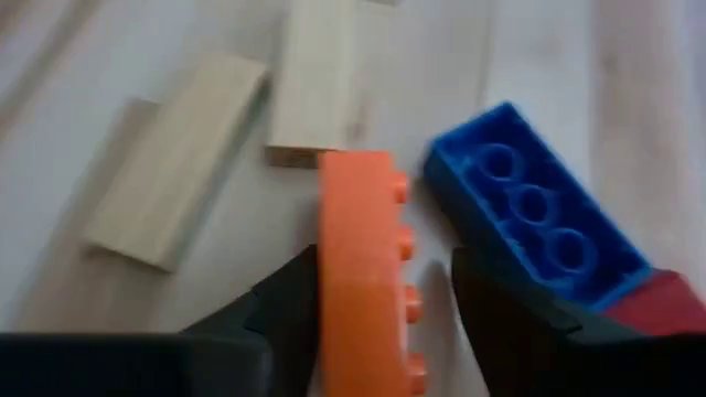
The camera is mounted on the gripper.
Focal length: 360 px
Suppose the camera were aimed squarely at the orange brick at (x=365, y=275). Which way, left or right, should it pan to center the blue brick at (x=535, y=221)? Answer: Right
From the camera's view, which side of the blue brick at (x=535, y=221), left or right, is farther from the gripper? Answer: Right
